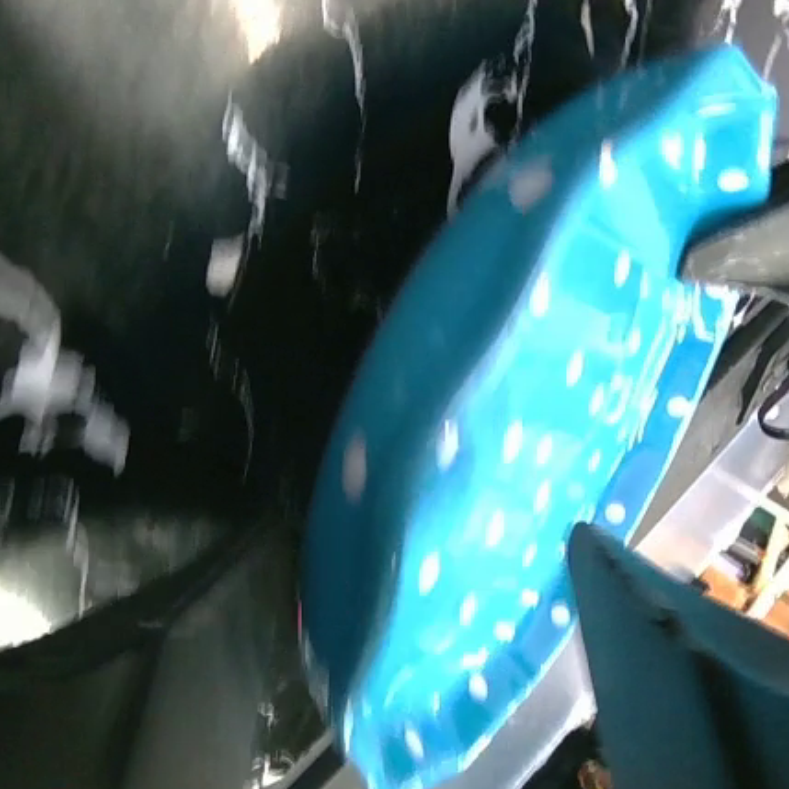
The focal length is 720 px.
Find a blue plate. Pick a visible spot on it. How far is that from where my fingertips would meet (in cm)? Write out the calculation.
Where the fingertips would meet: pixel (427, 534), depth: about 14.9 cm
Blue plate: pixel (541, 352), depth: about 17.4 cm
Ahead = object depth - fingertip depth = 17.4 - 14.9 = 2.5 cm
Right of the fingertips: about 2.7 cm
Down from the fingertips: about -4.1 cm
Straight-line distance = sqrt(ahead^2 + right^2 + down^2) = sqrt(2.5^2 + 2.7^2 + (-4.1)^2) = 5.5 cm
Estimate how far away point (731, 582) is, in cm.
324.6
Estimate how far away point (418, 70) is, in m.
0.117
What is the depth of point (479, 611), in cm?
21.3
